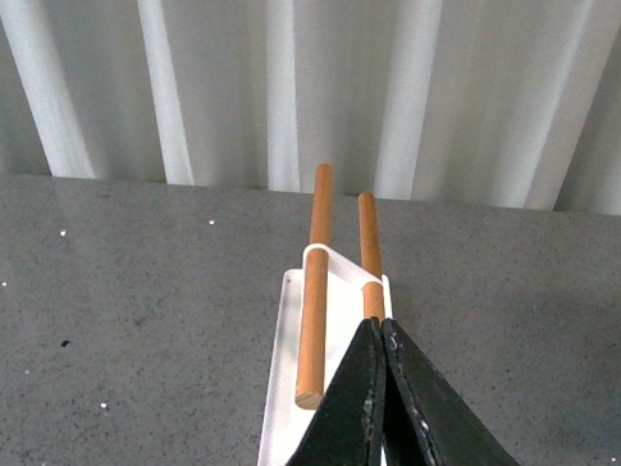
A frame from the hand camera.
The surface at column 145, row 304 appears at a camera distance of fifty centimetres.
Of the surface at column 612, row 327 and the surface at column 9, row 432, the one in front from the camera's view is the surface at column 9, row 432.
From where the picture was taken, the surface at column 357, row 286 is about thirty-six centimetres away.
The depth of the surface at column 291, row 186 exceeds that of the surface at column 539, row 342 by twenty-two centimetres.
